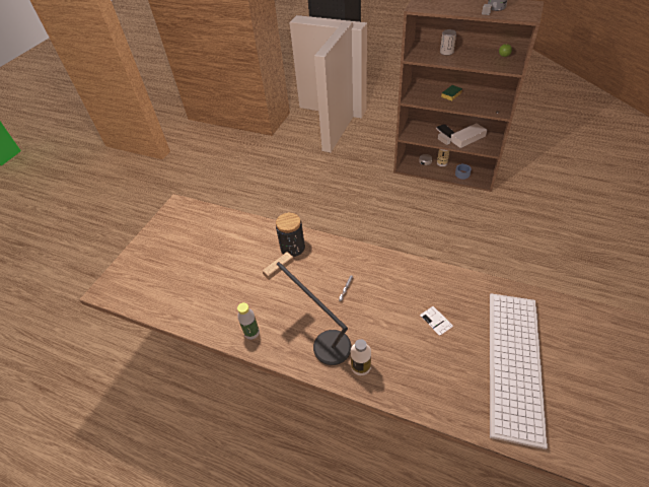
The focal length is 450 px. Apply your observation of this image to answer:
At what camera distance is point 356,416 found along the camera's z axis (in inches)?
78.01

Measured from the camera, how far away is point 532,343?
1257 millimetres

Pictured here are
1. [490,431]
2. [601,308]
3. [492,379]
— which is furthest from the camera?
[601,308]

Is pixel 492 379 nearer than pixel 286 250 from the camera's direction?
Yes

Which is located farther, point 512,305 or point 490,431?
point 512,305

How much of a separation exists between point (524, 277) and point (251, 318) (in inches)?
67.24

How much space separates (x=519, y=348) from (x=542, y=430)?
22.2 cm

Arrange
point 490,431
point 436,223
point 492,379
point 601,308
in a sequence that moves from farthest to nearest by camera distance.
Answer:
point 436,223 → point 601,308 → point 492,379 → point 490,431

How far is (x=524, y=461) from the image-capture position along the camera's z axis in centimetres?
107.6

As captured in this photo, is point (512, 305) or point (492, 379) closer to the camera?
point (492, 379)

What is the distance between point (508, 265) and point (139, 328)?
6.583 feet

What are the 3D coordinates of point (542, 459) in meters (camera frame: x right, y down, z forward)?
(0.520, 0.515, 1.077)

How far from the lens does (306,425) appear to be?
6.461 ft

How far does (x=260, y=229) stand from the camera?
5.378 feet

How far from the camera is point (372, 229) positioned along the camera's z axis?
2.711m

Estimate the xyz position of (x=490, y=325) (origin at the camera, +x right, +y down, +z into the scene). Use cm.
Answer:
(48.3, 23.8, 131.2)

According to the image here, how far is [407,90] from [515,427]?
2.123 meters

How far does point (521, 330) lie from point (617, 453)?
356 millimetres

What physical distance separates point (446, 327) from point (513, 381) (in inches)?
9.02

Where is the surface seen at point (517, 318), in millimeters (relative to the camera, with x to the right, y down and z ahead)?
(563, 217, 1313)

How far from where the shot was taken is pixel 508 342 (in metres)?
1.264

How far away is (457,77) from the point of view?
2.666 metres

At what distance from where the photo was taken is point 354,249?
61.00 inches
